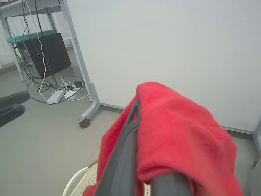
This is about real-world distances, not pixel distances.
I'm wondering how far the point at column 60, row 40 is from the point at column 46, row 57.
roughly 40.3 cm
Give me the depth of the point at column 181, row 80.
60.5 cm, roughly.
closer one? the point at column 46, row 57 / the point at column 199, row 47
Going with the point at column 199, row 47.
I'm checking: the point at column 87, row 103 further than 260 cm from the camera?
no
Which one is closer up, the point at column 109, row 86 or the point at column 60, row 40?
The point at column 109, row 86, by the look of it.
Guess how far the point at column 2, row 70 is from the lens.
It's about 209.0 cm away.
